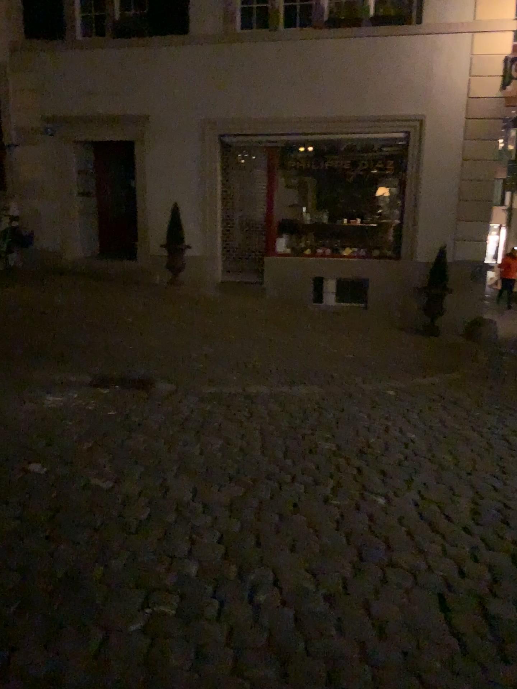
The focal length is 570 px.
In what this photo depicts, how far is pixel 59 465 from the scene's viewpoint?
10.5 ft

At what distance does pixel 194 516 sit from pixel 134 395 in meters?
2.05

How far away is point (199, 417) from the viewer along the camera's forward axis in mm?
4277

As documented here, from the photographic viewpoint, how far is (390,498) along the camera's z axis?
317 cm

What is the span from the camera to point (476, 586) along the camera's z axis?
2.40 metres

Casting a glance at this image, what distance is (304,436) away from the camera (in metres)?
4.07

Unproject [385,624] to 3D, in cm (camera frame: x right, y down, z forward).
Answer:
(47, 106, 210)

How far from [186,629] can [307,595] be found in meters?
0.51

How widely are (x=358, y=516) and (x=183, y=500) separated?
0.90m

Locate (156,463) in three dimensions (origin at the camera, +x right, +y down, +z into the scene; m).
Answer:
(-0.60, 0.74, 3.37)

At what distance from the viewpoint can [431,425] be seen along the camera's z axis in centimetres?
457

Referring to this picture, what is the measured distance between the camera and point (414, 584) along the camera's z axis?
2375 mm

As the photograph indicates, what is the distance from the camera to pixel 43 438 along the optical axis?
358 centimetres

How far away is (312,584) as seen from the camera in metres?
2.30

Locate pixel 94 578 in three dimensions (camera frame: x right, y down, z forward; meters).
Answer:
(-0.63, 0.93, 2.19)

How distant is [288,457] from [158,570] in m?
1.49

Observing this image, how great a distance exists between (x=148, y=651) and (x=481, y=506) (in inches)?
82.3
